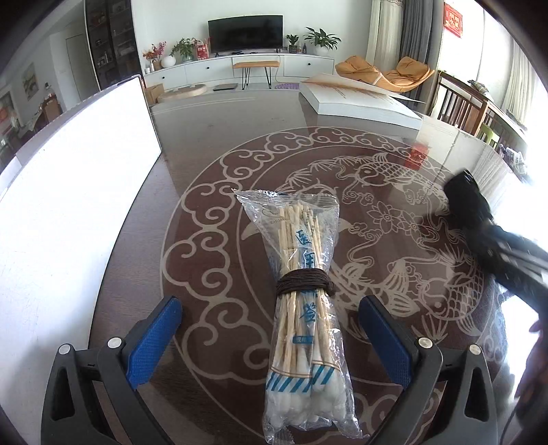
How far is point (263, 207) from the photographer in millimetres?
123

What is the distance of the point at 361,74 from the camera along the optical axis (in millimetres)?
1241

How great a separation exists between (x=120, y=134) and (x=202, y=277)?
14.3cm

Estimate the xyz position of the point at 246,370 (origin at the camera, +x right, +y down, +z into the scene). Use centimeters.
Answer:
(-1.1, 6.9, 9.4)

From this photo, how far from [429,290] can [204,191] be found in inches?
7.61

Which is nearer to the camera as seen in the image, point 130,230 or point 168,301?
point 168,301

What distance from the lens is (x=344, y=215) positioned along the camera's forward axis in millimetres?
153

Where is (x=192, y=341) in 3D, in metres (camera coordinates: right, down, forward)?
(-0.042, 0.058, 0.102)

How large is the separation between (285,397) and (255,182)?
156mm

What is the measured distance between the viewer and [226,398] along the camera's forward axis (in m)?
0.084

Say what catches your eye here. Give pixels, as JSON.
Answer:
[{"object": "white box", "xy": [68, 212]}]

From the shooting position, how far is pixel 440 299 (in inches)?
4.33

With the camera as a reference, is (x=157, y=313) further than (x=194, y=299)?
No

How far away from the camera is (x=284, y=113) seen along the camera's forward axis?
0.270 metres

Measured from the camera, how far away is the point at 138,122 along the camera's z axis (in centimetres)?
15.5

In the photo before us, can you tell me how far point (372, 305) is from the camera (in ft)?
0.304

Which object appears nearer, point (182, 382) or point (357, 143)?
point (182, 382)

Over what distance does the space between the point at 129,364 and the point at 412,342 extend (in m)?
0.106
